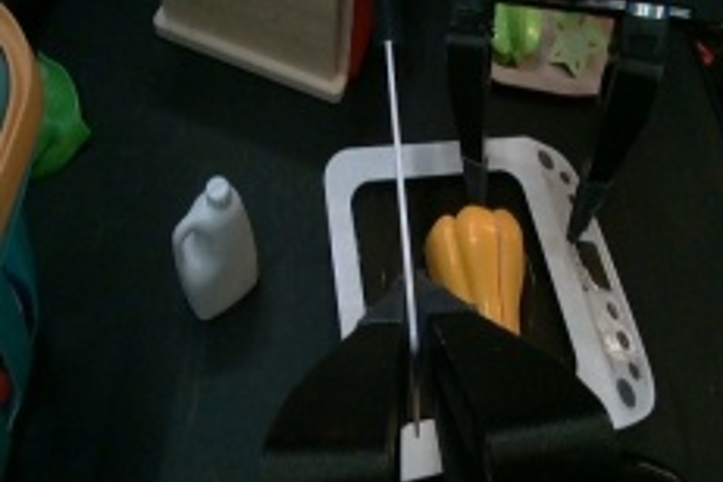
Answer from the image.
[request] The small white bottle length?
A: 19.0 cm B: 5.5 cm C: 10.2 cm
[reply] B
